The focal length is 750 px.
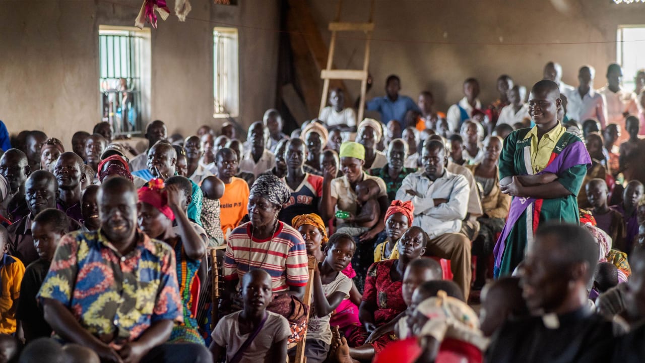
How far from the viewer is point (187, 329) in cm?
349

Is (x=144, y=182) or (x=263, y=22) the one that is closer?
(x=144, y=182)

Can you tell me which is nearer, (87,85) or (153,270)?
(153,270)

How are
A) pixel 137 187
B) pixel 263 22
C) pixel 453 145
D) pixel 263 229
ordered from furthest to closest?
pixel 263 22, pixel 453 145, pixel 137 187, pixel 263 229

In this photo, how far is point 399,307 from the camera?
4602 mm

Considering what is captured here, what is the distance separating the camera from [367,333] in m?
4.78

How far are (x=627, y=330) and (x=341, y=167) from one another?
4360mm

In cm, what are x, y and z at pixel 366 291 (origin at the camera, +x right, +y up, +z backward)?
(28, -70, -479)

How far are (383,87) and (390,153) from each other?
7060mm

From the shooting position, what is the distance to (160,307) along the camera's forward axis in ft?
10.6

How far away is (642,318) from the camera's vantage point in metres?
2.55

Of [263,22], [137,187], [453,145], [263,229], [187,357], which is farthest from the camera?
[263,22]

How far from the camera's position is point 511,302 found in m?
2.67

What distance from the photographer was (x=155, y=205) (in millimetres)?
3662

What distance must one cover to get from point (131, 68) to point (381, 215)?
5192 mm

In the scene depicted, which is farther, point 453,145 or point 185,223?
point 453,145

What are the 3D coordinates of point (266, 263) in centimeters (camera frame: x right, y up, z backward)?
(-31, -45, -412)

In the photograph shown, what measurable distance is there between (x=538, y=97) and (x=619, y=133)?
592cm

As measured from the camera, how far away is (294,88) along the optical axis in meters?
13.8

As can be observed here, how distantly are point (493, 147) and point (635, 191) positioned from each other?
136 centimetres

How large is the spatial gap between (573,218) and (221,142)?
502 cm

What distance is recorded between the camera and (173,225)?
13.3ft

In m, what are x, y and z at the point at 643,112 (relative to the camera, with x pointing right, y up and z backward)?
(4.70, 1.01, -10.98)
